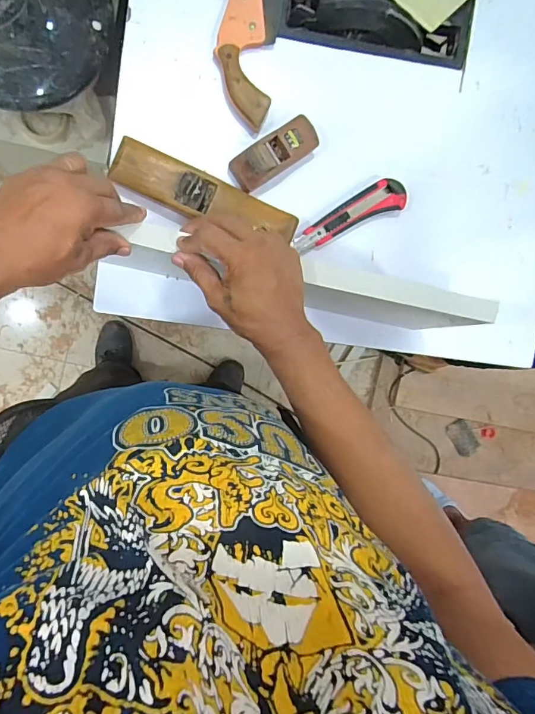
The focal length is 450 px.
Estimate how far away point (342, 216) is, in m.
0.57
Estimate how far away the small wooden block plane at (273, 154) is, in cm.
55.7
